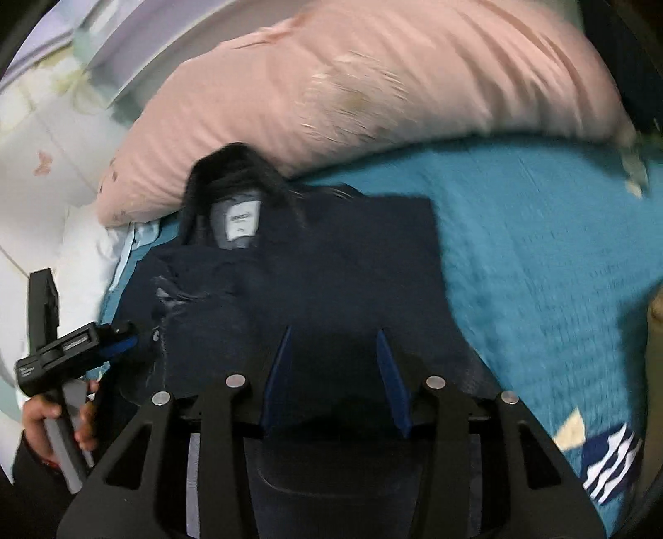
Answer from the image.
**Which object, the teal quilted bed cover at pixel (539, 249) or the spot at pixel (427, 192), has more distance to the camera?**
The spot at pixel (427, 192), it's more distant.

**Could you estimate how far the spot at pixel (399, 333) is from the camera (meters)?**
0.171 m or so.

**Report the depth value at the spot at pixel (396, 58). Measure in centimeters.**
The spot at pixel (396, 58) sits about 17.8 cm away.

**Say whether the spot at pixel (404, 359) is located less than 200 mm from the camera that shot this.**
yep

